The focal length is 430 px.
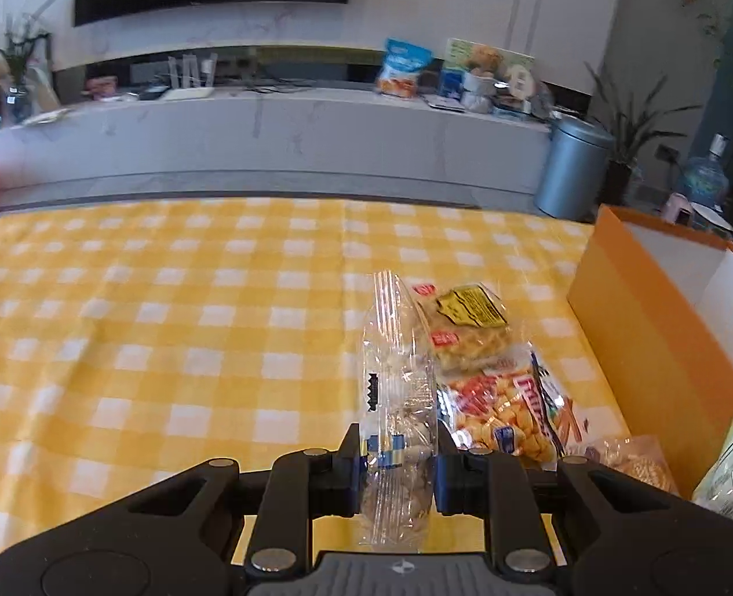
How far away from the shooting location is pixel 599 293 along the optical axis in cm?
37.1

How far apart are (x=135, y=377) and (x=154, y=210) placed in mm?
297

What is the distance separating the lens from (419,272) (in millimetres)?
455

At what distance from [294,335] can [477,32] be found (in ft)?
5.692

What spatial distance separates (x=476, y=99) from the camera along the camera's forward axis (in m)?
1.612

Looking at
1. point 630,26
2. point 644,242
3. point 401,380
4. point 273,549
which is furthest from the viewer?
point 630,26

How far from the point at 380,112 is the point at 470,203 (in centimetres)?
48.6

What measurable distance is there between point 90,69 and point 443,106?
5.346ft

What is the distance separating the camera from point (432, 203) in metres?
1.551

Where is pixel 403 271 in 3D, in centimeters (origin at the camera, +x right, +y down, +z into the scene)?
(3.9, -2.8, 45.4)

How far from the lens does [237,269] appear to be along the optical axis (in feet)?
1.412

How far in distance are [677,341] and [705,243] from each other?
237 mm

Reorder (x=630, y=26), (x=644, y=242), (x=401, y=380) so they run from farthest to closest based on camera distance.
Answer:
(x=630, y=26)
(x=644, y=242)
(x=401, y=380)

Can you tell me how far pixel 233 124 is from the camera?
1502 millimetres

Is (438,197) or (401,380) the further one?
(438,197)

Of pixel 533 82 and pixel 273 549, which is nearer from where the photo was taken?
pixel 273 549

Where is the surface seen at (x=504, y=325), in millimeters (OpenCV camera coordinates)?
(113, 22, 342)

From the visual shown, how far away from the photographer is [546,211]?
1.632m

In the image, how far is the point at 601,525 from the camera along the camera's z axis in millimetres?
60

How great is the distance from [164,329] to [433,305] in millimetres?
237

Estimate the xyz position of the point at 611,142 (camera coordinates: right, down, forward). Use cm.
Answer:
(92.0, -61.8, 139.5)

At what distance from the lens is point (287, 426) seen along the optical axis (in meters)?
0.292

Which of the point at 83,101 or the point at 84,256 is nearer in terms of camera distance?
the point at 84,256
